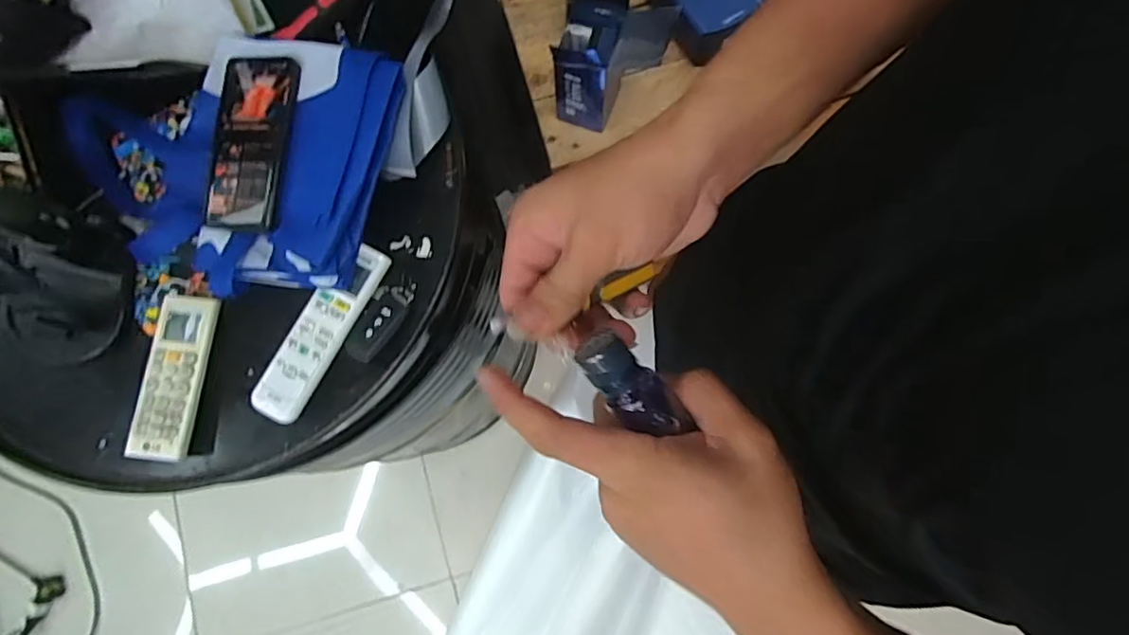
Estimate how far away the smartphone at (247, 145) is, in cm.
54.8
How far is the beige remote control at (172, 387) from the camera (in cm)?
53.5
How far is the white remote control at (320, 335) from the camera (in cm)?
54.2
